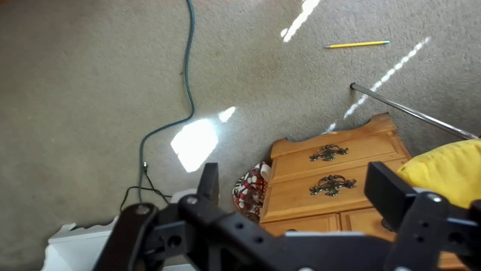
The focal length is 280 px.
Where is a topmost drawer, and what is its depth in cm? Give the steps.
Pixel: (371, 141)
Edges: (272, 159), (396, 136)
Apparent size = √((396 - 272)² + (159 - 136)²) = 126 px
Actual size ≈ 34.3 cm
Depth = focal length · actual size / apparent size = 280 · 34.3 / 126 = 76.2 cm
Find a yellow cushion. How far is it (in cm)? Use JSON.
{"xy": [443, 170], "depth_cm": 43.5}
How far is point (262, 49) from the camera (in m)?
0.813
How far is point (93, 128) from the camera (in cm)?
113.6
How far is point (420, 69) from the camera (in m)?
0.741
